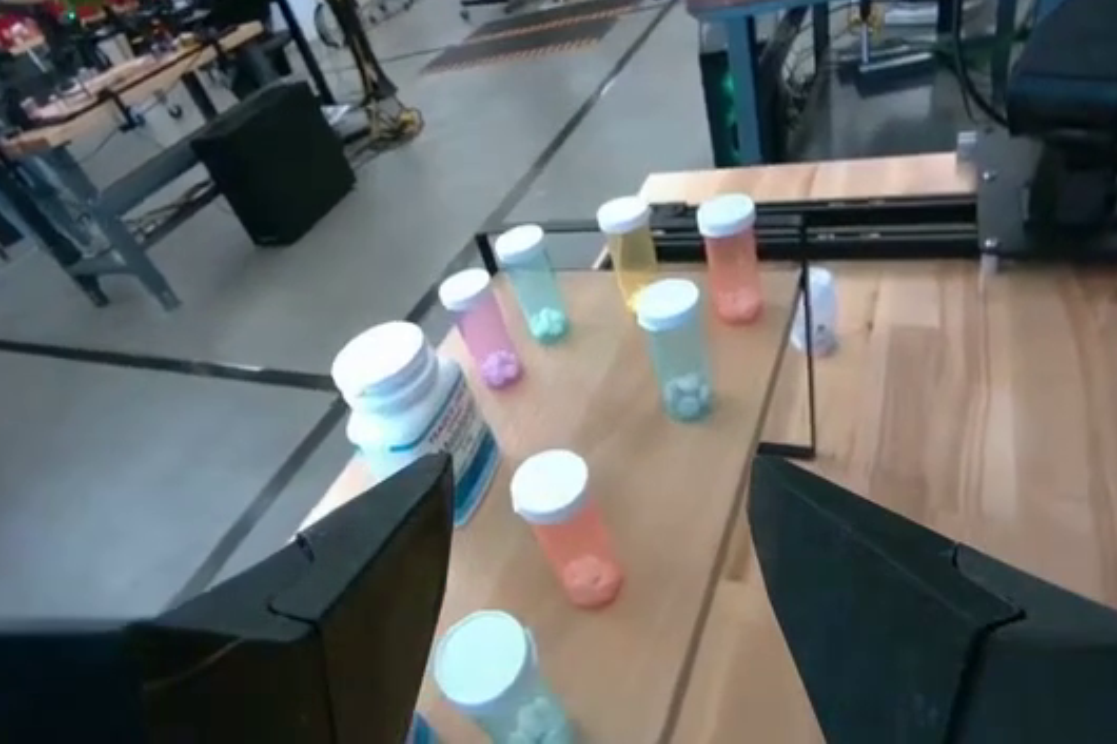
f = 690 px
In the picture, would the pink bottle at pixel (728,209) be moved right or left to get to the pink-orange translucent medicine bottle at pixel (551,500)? left
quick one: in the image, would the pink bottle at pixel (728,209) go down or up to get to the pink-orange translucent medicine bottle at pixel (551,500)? down
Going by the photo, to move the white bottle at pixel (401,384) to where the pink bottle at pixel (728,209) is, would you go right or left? right
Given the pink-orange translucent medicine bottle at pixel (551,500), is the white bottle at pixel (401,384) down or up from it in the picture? up
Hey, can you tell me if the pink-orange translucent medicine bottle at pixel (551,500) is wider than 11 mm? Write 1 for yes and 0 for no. 1
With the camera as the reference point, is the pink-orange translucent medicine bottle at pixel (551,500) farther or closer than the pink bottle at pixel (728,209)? closer
